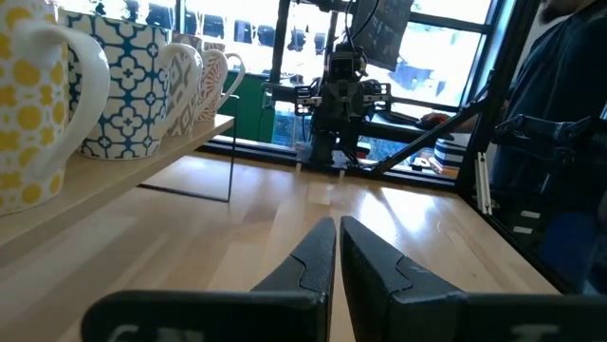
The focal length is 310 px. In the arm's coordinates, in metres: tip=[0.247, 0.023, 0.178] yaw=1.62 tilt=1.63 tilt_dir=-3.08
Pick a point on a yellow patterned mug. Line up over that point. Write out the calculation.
Yellow patterned mug: pixel (41, 139)
Spot straight below the gripper: below the image
Gap right in the image ≈ -0.149 m
Gap up in the image ≈ 0.053 m
Image right, in the arm's axes = (cos(yaw), sin(yaw)) = (cos(1.62), sin(1.62)) = (-0.049, 0.999)
Image up, in the arm's axes = (-sin(yaw), cos(yaw)) = (-0.999, -0.049)
Move = gap right × image right + gap up × image up = -0.149 × (-0.049, 0.999) + 0.053 × (-0.999, -0.049) = (-0.046, -0.151) m
Goal = tip + move = (0.247, 0.023) + (-0.046, -0.151) = (0.201, -0.128) m
Distance to move = √((-0.046)² + (-0.151)²) = 0.158 m
Lined up before moving (within 0.02 m)? 0.158 ≥ 0.02, so no
